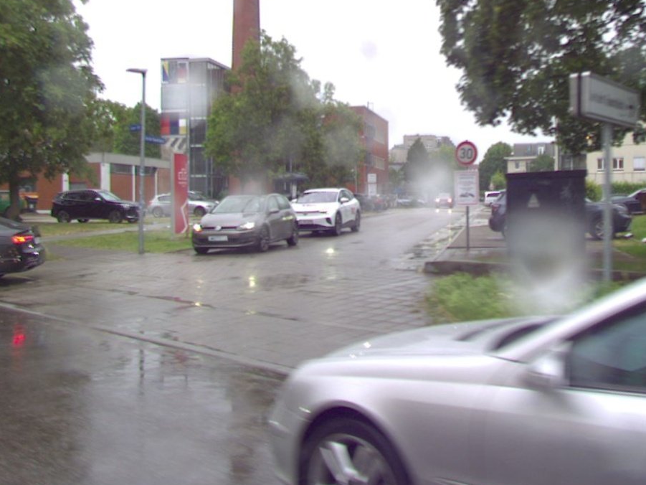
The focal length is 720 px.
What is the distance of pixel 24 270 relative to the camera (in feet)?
44.0

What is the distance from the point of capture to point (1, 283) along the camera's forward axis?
46.2 ft

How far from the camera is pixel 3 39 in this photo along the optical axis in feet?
52.4

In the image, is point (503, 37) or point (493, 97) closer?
point (503, 37)

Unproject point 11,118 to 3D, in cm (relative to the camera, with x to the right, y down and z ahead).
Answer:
(-721, -283, 1708)

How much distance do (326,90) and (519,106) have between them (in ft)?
102

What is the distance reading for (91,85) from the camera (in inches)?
720

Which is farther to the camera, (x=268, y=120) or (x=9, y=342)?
(x=268, y=120)

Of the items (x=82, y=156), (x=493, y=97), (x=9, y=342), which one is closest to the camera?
(x=493, y=97)

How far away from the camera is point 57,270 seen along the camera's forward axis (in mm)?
16208

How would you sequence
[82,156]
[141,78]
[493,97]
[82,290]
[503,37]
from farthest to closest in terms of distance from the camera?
[82,156]
[141,78]
[82,290]
[493,97]
[503,37]

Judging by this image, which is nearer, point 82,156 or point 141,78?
point 141,78

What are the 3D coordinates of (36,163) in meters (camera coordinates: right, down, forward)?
(-12.44, -3.44, 32.13)

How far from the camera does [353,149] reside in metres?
42.3

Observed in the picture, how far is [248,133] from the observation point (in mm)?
35696

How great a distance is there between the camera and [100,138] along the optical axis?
32875mm

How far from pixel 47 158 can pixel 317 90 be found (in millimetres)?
15744

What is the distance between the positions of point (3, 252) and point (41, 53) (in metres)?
6.46

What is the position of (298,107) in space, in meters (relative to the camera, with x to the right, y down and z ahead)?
(-1.09, -6.24, 33.73)

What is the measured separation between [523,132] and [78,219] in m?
26.0

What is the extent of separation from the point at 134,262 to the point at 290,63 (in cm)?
1875

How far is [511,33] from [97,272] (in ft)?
33.6

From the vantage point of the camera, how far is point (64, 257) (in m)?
19.2
